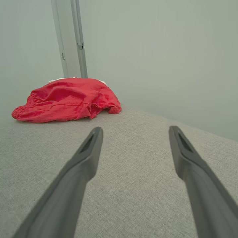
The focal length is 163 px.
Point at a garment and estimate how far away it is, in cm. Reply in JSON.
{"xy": [67, 99], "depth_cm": 41.7}
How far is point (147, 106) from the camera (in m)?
0.82
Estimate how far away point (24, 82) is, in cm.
79.8
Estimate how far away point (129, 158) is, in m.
0.28
